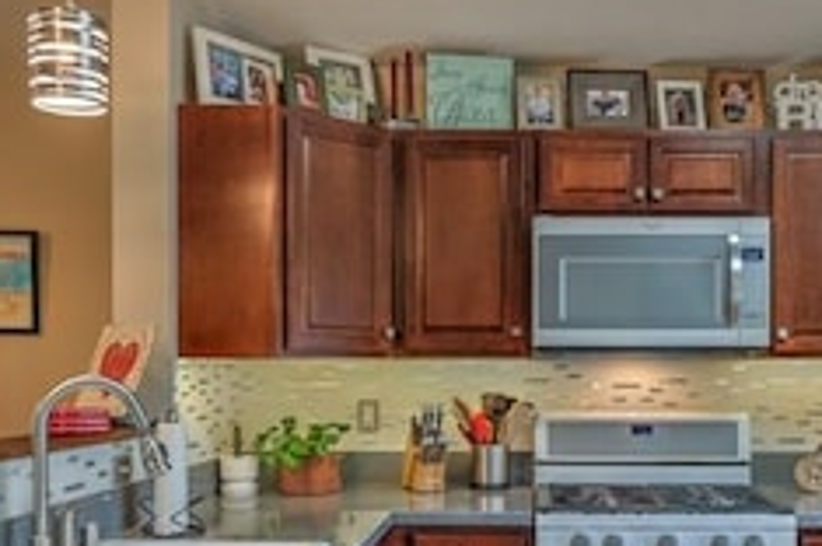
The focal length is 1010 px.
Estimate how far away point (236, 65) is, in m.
3.20
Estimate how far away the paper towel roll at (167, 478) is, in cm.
254.7
